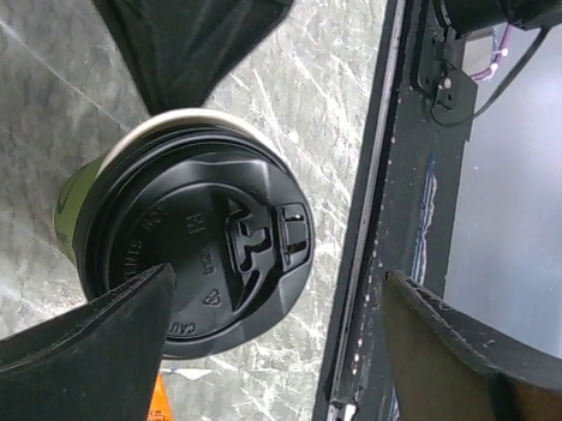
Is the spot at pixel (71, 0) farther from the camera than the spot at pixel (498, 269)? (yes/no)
no
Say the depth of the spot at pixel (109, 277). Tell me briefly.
Somewhere near 149 mm.
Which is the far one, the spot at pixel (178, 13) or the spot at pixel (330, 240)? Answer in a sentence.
The spot at pixel (330, 240), it's more distant.
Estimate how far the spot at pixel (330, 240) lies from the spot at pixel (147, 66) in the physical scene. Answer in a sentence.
My estimate is 230 mm.
